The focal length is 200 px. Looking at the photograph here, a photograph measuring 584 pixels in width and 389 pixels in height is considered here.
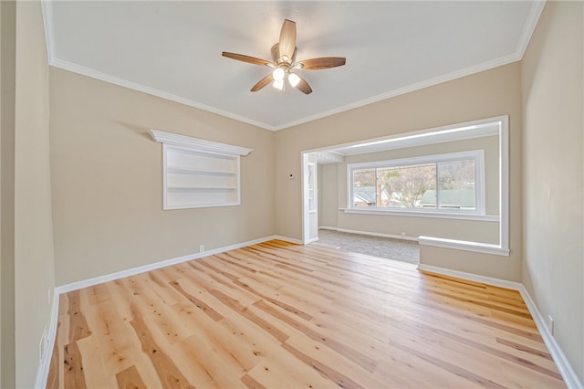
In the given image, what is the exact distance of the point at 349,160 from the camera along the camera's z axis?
252 inches

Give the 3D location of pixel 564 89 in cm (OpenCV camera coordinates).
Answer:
(187, -72, 138)

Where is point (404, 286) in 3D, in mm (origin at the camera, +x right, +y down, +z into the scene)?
(1428, 1162, 2557)

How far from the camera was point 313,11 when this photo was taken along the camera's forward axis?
1813 millimetres

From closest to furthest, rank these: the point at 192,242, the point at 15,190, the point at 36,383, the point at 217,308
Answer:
the point at 15,190, the point at 36,383, the point at 217,308, the point at 192,242

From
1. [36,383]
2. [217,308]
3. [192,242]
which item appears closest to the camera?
[36,383]

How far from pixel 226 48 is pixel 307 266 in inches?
123

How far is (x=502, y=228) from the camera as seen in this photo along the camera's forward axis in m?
2.54

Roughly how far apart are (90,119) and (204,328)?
2.97 meters

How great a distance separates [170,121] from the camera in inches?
131

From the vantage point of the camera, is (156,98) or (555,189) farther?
(156,98)

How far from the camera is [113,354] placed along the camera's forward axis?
1524mm

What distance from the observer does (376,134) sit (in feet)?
11.4

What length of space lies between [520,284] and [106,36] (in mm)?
5375

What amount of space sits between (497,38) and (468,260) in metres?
2.62

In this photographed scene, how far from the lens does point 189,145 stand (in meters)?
3.50

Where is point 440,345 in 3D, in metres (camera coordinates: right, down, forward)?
(1.17, 1.19, 1.59)

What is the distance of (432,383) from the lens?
128cm

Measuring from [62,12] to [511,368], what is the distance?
180 inches

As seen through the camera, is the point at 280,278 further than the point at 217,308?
Yes

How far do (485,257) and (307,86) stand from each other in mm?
3196

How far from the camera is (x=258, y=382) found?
4.27 feet
